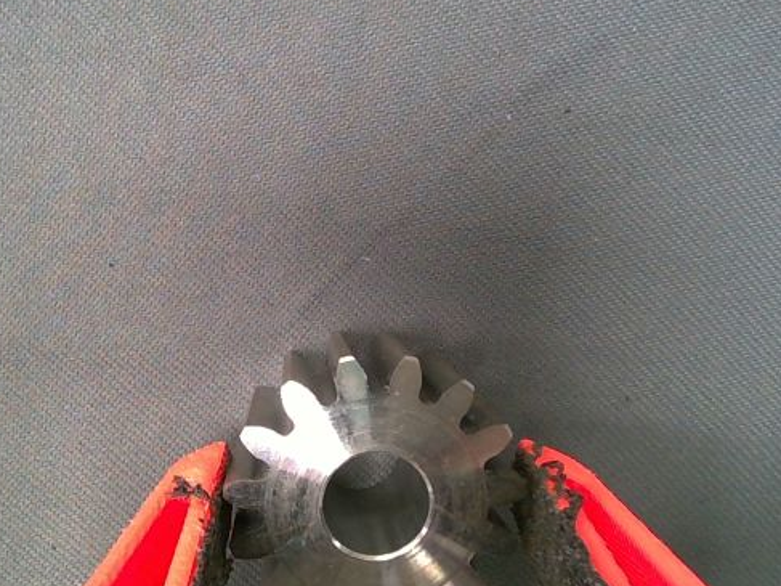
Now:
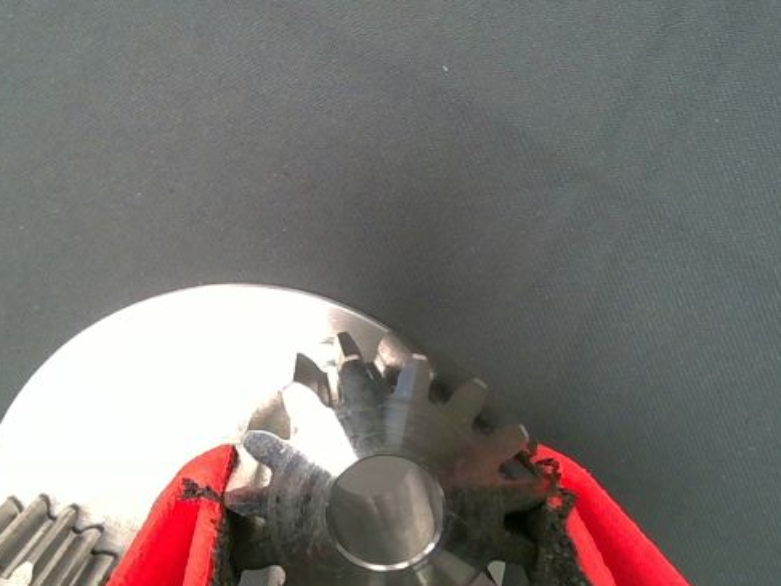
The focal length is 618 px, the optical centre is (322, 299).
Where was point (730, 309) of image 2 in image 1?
out of view
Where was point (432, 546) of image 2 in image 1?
moved
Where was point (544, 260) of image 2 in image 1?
out of view
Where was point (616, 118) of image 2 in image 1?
out of view
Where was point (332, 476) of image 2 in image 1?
moved
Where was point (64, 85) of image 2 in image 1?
out of view
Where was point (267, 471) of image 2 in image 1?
moved
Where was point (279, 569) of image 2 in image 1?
on the gripper
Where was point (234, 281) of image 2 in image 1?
out of view
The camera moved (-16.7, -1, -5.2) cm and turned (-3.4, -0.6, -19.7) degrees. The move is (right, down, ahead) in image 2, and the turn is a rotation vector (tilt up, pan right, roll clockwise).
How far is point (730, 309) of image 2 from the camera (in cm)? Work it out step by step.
Match in image 1: out of view, so can't triangulate
Depth by eye ~ 15.8 cm
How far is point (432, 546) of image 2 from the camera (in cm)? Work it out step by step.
Match in image 1: it moved, so can't triangulate
Depth by eye ~ 7.7 cm
